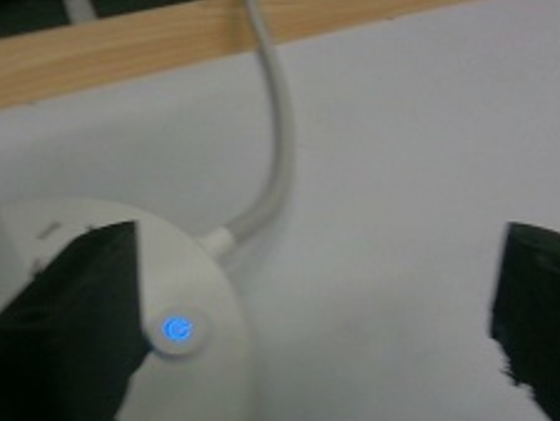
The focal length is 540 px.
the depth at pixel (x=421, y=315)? Around 18.6 centimeters.
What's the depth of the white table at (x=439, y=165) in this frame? Around 23.8 centimeters.
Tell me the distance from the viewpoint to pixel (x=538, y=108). Around 26.8 centimeters.
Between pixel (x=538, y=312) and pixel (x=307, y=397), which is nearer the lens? Pixel (x=538, y=312).
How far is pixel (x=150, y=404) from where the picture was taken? Around 13.0 centimeters.
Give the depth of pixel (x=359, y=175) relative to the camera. Around 23.1 centimeters.
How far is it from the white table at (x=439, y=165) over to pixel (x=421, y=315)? Around 7.9 centimeters.
